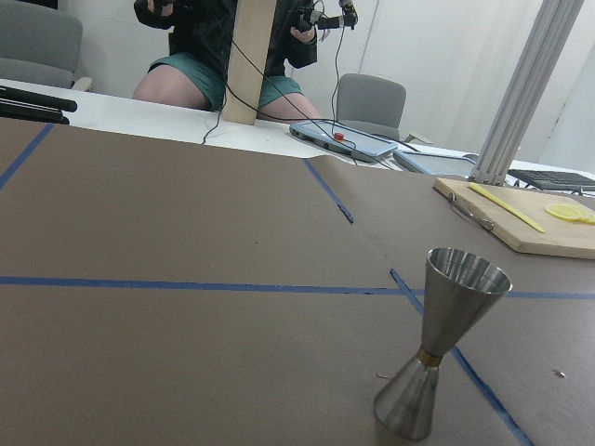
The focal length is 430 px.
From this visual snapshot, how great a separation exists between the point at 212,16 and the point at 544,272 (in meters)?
1.383

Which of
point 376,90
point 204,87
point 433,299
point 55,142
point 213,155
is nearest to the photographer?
point 433,299

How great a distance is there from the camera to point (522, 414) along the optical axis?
318 millimetres

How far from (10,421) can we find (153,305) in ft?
0.405

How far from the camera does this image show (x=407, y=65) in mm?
2780

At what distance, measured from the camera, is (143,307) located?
0.333 m

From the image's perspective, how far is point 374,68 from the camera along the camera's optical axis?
8.941 ft

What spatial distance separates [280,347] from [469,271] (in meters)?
0.148

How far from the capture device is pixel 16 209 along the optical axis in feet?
1.361

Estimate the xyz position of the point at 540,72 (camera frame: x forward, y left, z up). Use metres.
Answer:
(0.785, -0.442, 0.280)

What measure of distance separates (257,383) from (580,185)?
164.0 centimetres

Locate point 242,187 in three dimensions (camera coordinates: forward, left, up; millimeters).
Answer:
(591, 76, 52)

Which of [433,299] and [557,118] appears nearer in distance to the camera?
[433,299]

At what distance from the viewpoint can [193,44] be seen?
1562 millimetres

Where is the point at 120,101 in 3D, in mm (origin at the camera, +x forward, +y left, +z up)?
(1254, 515, 359)

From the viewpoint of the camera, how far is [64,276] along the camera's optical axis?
34.4 cm

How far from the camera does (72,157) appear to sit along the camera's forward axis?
0.554m

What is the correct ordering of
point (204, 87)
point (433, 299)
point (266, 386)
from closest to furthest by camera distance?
point (433, 299)
point (266, 386)
point (204, 87)

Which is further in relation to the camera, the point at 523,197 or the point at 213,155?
the point at 523,197

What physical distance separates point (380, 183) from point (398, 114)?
1.896 meters

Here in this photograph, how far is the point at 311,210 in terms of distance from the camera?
575 mm

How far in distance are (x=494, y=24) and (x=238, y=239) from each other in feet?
9.894

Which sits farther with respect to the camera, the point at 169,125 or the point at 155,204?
the point at 169,125
